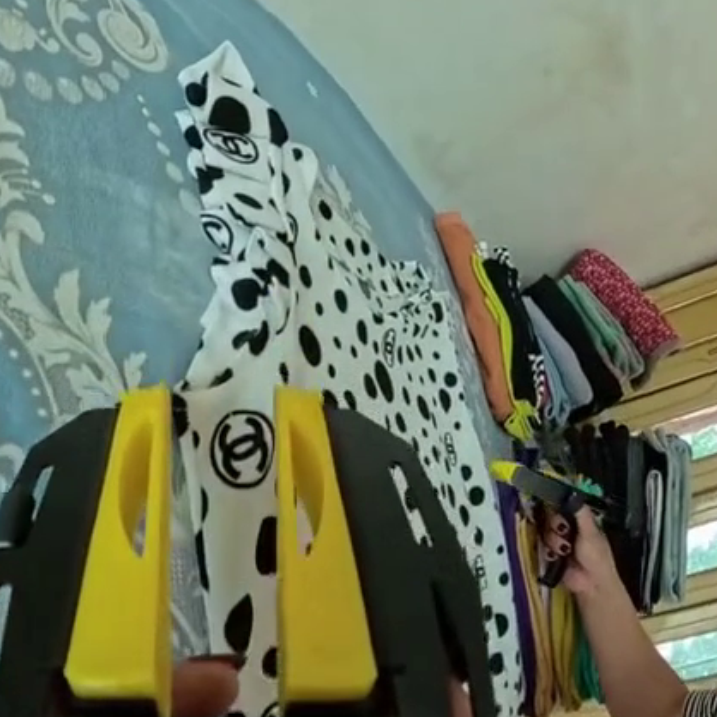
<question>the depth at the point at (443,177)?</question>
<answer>Maybe 1234 mm.</answer>
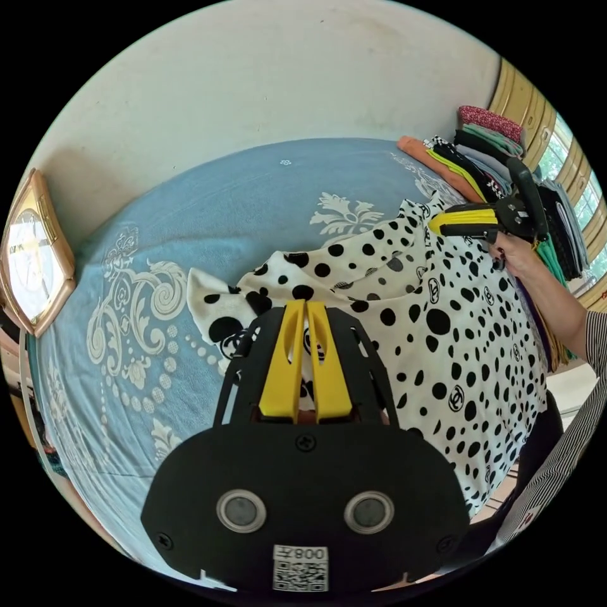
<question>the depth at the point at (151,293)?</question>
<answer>Maybe 229 mm.</answer>
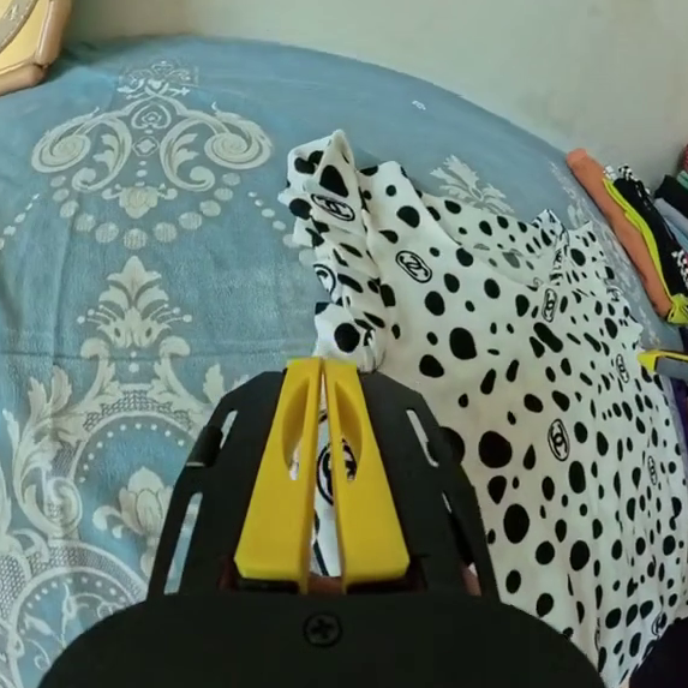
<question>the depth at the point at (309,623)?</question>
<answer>Maybe 44 mm.</answer>
